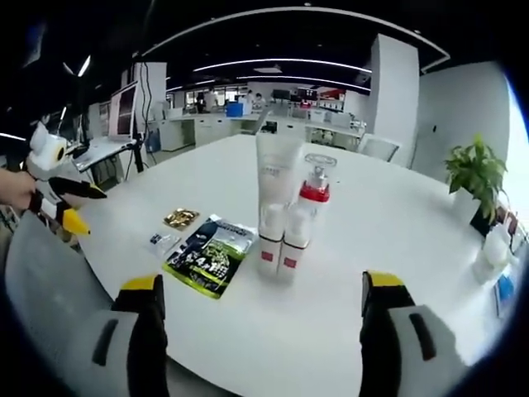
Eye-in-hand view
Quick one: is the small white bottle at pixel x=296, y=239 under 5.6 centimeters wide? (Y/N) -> Y
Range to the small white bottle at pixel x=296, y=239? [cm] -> 18.5 centimeters
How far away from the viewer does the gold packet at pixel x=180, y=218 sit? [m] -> 0.353 meters
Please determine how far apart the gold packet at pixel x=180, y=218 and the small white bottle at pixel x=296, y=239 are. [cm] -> 27.5 centimeters
